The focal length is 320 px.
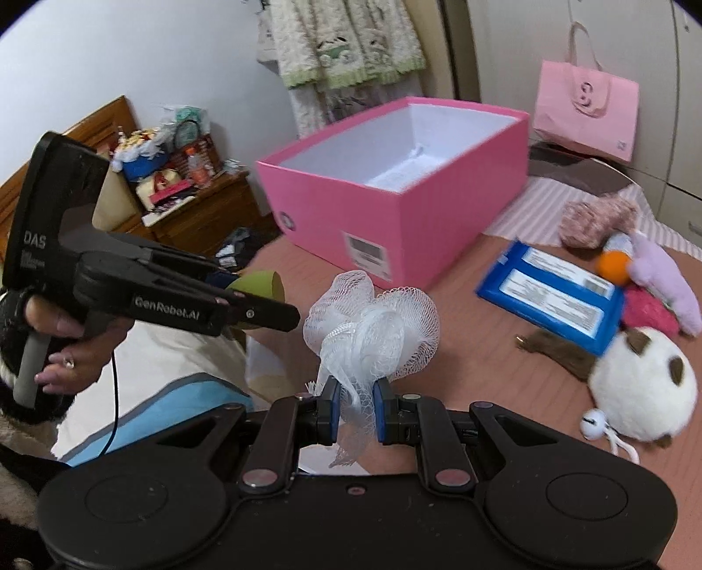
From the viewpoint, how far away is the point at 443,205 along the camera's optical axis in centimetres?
25.8

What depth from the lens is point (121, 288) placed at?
0.404 ft

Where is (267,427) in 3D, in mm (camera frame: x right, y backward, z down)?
(-22, -76, 29)

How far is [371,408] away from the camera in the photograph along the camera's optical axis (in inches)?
4.86

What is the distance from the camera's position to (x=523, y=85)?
0.774 meters

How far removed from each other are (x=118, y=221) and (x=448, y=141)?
4.130ft

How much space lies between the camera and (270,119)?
1.440m

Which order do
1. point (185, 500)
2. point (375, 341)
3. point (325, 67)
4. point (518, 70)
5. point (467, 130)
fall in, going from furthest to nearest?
1. point (325, 67)
2. point (518, 70)
3. point (467, 130)
4. point (375, 341)
5. point (185, 500)

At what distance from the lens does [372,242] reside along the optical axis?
263 millimetres

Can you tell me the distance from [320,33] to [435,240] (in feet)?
3.328

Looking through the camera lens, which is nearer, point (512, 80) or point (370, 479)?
point (370, 479)

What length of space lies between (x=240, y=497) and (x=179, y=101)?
1.645m

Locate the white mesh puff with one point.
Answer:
[372, 324]

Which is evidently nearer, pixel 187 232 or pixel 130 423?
pixel 130 423

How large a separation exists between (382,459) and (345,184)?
19.7 centimetres

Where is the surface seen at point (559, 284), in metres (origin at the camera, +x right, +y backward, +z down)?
(0.176, -0.244, -0.023)

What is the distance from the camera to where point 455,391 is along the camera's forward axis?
0.222 metres

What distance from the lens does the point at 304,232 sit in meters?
0.345
